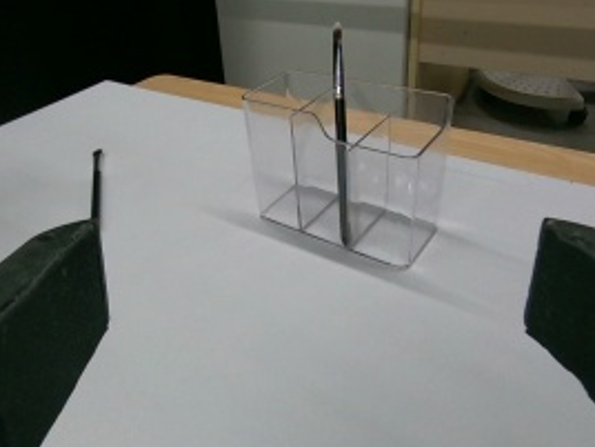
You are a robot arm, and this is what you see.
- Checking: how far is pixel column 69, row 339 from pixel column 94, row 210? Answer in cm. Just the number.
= 35.7
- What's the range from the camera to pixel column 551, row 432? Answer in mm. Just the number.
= 231
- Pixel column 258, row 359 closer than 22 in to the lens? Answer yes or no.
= yes
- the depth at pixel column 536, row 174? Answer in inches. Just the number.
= 17.4
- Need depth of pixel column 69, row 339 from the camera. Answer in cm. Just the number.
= 7.7
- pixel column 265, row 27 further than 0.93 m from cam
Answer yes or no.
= yes
